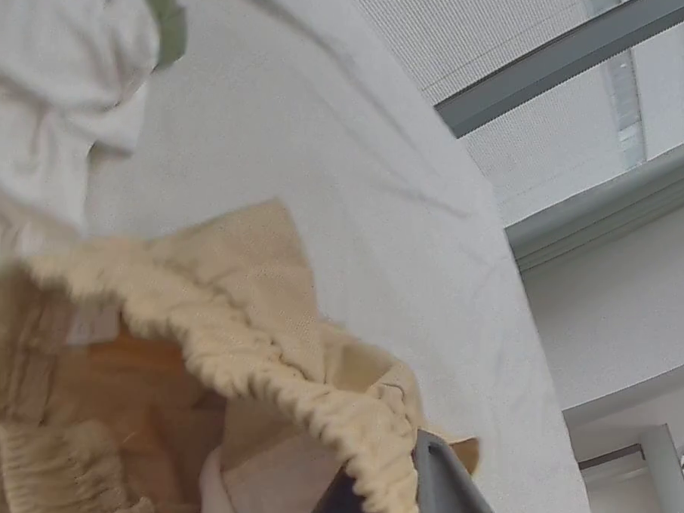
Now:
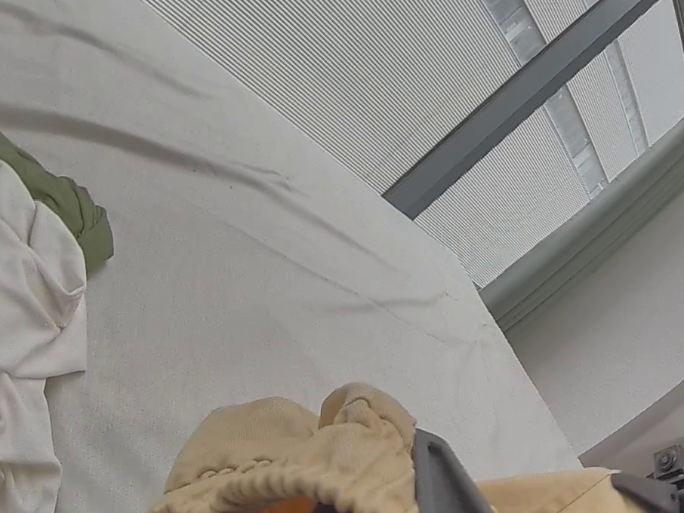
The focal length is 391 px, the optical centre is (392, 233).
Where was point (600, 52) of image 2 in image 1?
[676, 25]
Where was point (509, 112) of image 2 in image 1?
[574, 57]
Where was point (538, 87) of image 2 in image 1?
[602, 43]
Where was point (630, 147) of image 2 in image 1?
[679, 134]
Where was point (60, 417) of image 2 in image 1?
[96, 188]
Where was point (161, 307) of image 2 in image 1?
[222, 121]
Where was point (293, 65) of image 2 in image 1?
out of view
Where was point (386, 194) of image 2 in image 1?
[435, 106]
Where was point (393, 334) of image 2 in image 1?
[426, 231]
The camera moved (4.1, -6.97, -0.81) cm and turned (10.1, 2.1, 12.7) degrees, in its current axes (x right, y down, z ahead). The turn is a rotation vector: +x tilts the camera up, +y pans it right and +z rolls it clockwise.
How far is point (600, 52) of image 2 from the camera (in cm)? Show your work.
In image 1: (676, 25)
Lens distortion: too large to triangulate
Estimated depth ≈ 136.8 cm
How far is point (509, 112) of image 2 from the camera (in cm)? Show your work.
In image 1: (574, 57)
Lens distortion: too large to triangulate
Estimated depth ≈ 139.1 cm
